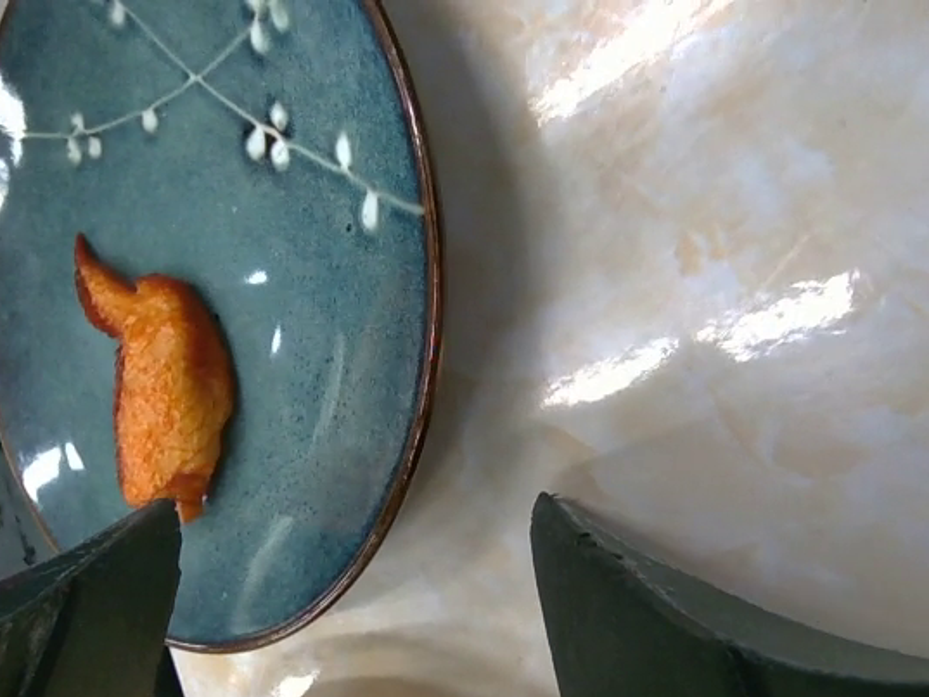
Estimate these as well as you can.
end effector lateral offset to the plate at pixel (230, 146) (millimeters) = left 35
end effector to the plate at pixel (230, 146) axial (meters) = 0.10
